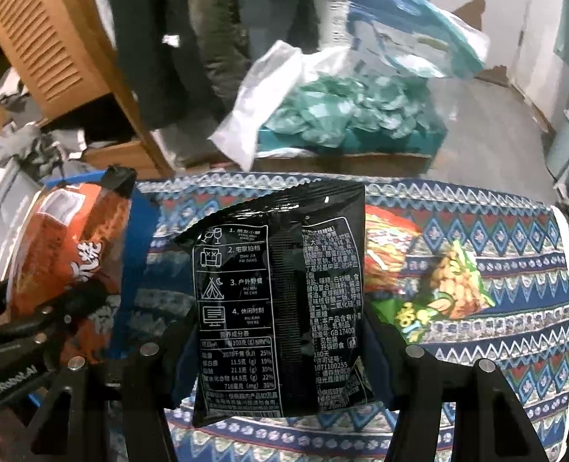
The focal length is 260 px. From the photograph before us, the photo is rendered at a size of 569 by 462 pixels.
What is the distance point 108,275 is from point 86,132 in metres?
1.050

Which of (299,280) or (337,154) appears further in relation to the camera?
(337,154)

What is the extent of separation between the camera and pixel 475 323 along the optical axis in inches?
9.41

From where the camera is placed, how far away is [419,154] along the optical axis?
1.446 feet

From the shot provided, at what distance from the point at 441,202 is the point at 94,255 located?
36.5cm

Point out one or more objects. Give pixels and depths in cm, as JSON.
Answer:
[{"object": "black glossy snack packet", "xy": [280, 298], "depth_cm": 9.8}]

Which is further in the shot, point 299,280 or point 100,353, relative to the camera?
point 100,353

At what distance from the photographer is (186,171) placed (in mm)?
811

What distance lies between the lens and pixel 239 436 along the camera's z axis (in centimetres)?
21.1

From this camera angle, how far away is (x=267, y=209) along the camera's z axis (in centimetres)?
10.8

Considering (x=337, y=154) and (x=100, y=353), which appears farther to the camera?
(x=337, y=154)

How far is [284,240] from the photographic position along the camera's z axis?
10.5 centimetres

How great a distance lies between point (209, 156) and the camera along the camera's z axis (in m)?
0.825

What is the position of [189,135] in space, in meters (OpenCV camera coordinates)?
(-0.289, -0.290, 0.731)

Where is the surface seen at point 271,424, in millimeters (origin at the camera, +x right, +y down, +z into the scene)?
(-13, 200, 219)

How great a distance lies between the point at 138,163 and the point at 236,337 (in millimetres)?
927

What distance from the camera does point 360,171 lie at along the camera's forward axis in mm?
478

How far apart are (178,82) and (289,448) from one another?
661 millimetres
